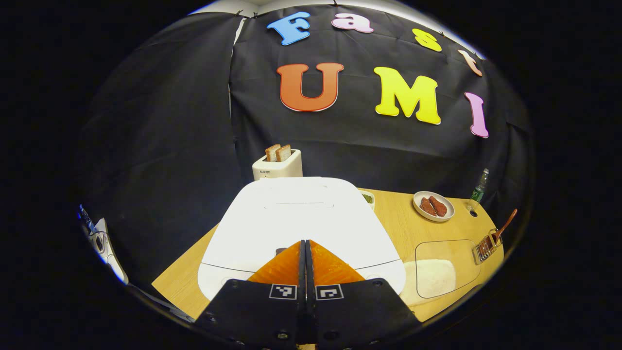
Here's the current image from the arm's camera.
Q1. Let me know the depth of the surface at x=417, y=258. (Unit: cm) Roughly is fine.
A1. 26 centimeters from the camera.

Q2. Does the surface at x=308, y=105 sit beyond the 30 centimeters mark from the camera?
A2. Yes.

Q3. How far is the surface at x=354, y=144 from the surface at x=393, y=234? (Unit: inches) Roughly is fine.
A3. Best guess: 17 inches.

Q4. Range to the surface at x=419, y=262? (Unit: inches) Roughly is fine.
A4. Close to 9 inches.

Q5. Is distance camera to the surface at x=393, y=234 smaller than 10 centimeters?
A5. No.

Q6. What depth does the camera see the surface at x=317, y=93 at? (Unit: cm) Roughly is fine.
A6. I'd say 57 centimeters.

